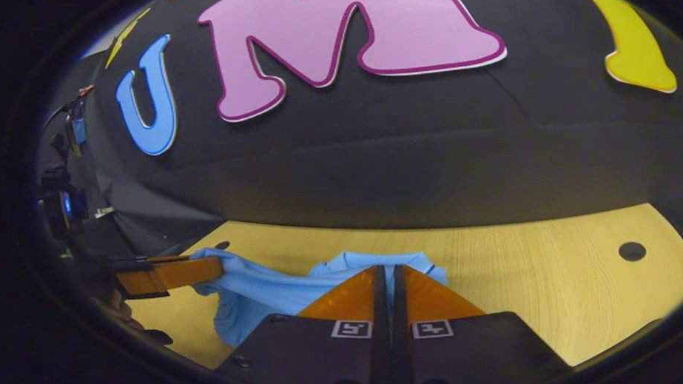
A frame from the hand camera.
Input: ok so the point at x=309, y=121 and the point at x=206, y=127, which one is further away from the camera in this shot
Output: point at x=206, y=127
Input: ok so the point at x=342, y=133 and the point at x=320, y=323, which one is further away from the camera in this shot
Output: point at x=342, y=133
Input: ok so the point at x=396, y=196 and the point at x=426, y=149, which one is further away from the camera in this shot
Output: point at x=396, y=196
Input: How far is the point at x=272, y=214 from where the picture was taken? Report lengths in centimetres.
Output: 54.0
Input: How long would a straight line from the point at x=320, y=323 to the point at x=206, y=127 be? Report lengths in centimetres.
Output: 46.5
